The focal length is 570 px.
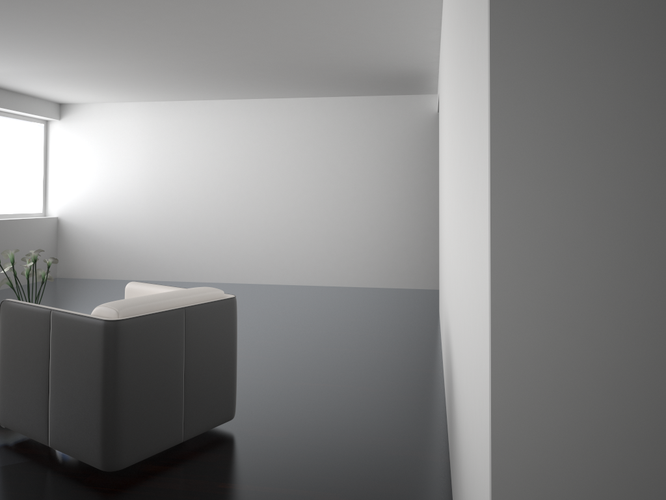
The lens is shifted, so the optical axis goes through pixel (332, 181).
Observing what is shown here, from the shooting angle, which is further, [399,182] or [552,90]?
[399,182]

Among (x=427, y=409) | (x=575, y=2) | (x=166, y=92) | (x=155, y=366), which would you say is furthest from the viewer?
(x=166, y=92)

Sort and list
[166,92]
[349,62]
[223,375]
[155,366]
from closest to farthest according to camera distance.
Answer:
1. [155,366]
2. [223,375]
3. [349,62]
4. [166,92]

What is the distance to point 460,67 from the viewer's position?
1627mm

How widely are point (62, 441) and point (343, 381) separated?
5.55ft

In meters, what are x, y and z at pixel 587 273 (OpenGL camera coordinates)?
(0.35, -0.13, -0.80)

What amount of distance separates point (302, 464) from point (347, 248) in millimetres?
5038

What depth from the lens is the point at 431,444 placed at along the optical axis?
2.70m

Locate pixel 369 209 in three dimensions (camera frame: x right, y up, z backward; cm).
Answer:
(47, -38, -748)

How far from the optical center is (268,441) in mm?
2728

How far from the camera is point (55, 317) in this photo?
2.54 m

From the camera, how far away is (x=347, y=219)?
24.7 feet

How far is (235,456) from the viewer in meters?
2.57

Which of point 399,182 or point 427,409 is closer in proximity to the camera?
point 427,409

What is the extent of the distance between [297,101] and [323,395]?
4919 mm

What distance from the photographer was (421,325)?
525 cm

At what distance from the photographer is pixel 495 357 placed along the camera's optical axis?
0.81 m

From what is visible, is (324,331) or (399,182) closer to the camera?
(324,331)

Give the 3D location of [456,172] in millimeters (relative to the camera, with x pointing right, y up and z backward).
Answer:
(406, 30, -1886)

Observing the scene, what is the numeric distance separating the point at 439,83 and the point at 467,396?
4340mm

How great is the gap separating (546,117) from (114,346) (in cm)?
207

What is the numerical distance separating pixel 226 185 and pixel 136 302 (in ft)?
17.6

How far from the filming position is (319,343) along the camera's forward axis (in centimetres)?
458
